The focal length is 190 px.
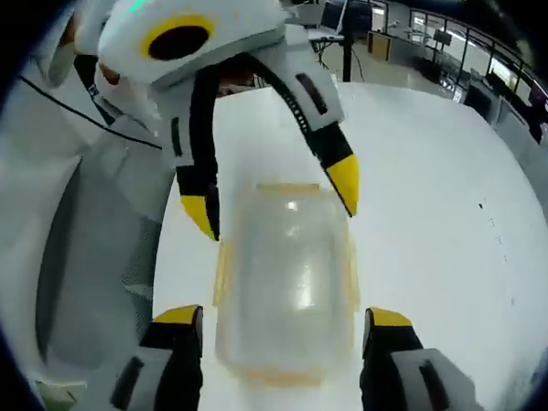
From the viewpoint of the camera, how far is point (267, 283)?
21.4cm

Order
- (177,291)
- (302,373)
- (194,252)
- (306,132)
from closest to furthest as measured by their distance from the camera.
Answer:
(306,132) → (302,373) → (177,291) → (194,252)

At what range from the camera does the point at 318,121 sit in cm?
10.1

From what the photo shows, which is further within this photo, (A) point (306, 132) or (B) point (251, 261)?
(B) point (251, 261)

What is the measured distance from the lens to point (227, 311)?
199 millimetres

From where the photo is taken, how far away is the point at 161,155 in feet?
1.145

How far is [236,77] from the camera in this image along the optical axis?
0.117 m

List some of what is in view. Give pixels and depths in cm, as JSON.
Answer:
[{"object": "yellow latches", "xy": [222, 270], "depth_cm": 22.8}]

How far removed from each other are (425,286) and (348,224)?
0.140m

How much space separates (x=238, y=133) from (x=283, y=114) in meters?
0.111

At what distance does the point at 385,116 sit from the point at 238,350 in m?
0.528

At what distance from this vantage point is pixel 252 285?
8.45 inches

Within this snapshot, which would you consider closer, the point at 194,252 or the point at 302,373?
the point at 302,373

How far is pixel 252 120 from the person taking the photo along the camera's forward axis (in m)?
0.408

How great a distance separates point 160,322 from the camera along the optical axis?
0.235 ft

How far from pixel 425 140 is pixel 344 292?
38.1 centimetres

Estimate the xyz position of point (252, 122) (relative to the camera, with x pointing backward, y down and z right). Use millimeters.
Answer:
(-402, -187, -50)

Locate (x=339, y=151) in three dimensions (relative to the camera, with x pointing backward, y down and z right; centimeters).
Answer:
(-10.9, -3.3, 3.9)
